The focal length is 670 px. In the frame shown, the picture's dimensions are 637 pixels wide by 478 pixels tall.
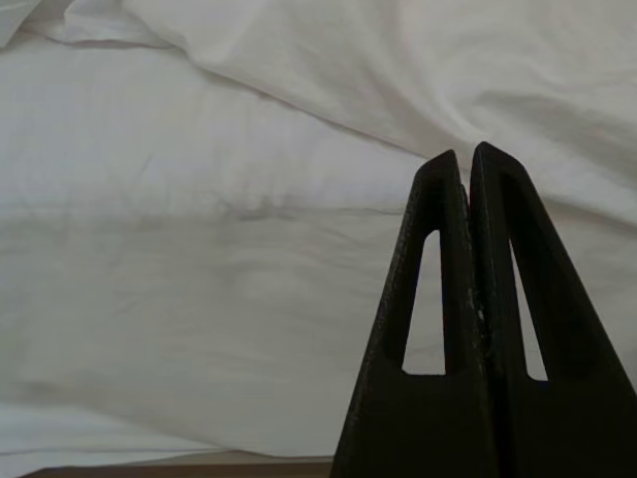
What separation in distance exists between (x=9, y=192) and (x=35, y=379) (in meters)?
0.149

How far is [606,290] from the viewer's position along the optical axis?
0.406 meters

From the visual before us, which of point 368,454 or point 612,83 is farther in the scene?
point 612,83

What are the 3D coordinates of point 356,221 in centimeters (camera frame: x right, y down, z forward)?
(2.4, -1.1, 40.7)

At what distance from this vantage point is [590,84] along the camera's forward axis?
1.155ft

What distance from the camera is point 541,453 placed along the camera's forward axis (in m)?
0.074

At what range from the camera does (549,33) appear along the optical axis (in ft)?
1.230

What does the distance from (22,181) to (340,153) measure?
196mm

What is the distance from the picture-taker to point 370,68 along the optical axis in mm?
381

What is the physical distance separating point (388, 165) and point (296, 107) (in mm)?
71

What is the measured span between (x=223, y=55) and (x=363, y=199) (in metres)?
0.129

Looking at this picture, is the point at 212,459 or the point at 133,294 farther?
the point at 212,459

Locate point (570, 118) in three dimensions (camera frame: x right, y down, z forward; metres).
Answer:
(0.139, -0.067, 0.353)

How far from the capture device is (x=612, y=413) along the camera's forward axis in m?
0.079

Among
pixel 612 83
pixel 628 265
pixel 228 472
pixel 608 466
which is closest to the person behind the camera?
pixel 608 466

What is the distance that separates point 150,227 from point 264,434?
0.182 metres

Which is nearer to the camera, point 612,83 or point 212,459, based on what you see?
point 612,83

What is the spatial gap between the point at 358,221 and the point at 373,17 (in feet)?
0.397

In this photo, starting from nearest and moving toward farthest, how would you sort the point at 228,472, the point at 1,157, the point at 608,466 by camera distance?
the point at 608,466 < the point at 1,157 < the point at 228,472

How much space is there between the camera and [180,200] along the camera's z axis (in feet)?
1.375

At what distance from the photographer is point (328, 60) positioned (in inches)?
15.56

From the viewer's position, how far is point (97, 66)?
0.468 metres

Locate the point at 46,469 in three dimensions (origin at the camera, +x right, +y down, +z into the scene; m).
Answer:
(-0.206, 0.177, 0.559)
